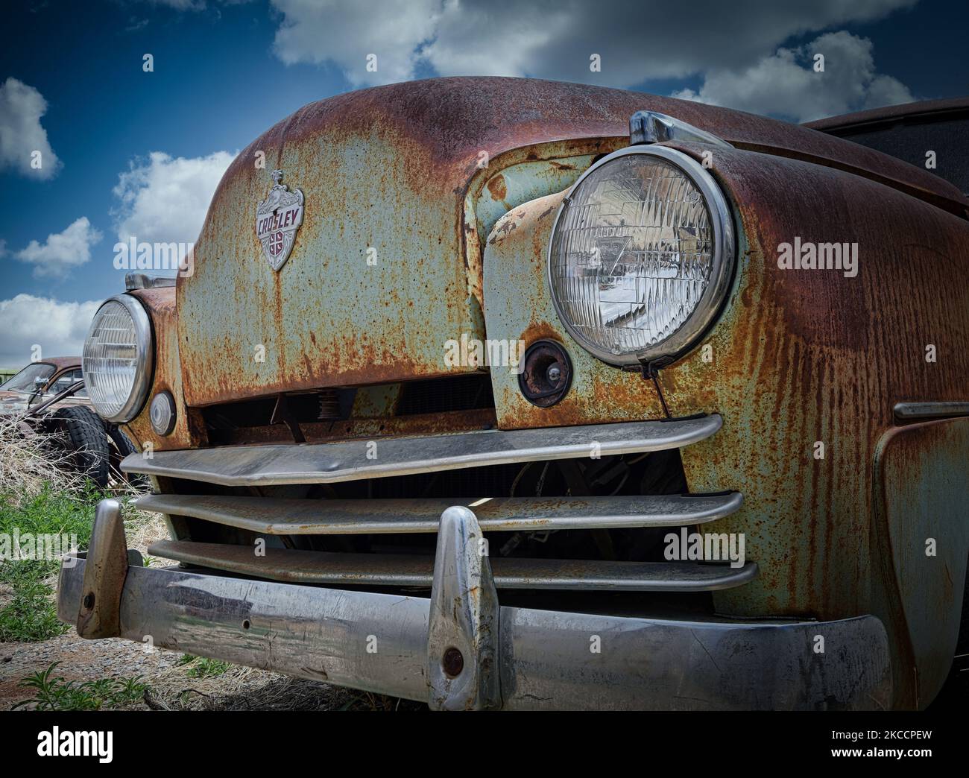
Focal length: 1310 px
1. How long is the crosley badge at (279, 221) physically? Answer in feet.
0.4 ft
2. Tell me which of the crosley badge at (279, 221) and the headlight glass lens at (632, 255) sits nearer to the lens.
the headlight glass lens
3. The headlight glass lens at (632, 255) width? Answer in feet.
0.6 ft
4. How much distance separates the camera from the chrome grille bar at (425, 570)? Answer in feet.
4.1 ft
